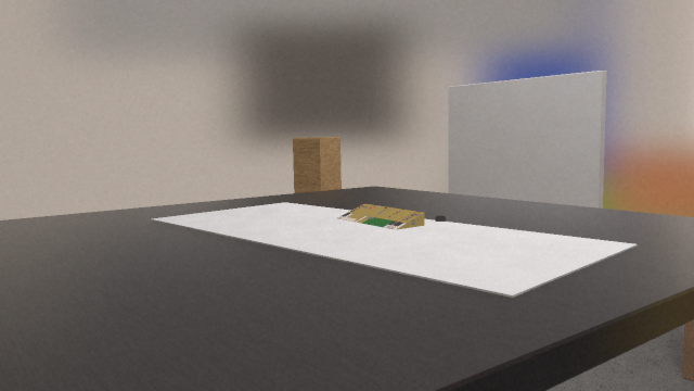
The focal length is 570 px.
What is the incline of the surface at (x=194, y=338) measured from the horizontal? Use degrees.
0
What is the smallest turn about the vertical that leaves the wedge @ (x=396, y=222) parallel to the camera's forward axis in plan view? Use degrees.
35
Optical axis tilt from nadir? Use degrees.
84
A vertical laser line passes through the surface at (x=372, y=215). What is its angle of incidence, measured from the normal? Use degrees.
19
